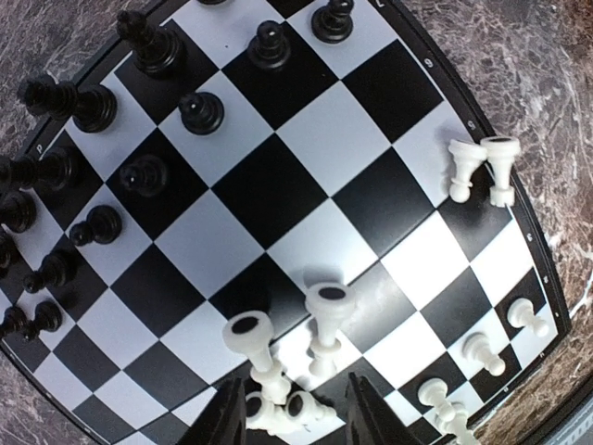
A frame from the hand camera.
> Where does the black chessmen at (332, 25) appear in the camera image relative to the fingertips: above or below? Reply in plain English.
In the camera image, the black chessmen at (332, 25) is above the fingertips.
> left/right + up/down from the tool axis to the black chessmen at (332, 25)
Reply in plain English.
Move 1.3 centimeters to the right and 11.1 centimeters up to align with the black chessmen at (332, 25).
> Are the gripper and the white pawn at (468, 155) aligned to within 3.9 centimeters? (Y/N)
N
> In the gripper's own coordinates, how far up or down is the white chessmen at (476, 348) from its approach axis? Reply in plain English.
The gripper's vertical error to the white chessmen at (476, 348), expressed in its own frame, is 2.0 centimeters down.
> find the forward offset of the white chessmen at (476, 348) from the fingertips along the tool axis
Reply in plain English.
I'd say 3.0 centimeters.
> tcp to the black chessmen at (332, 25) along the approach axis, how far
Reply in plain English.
5.5 centimeters or so.
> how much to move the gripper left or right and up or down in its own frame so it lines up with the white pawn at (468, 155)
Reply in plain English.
Aligning the claw with the white pawn at (468, 155) in the gripper's frame takes 6.4 centimeters to the right and 6.8 centimeters up.
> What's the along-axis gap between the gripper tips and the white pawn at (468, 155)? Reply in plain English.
It's 4.3 centimeters.
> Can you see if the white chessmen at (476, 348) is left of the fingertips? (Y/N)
N
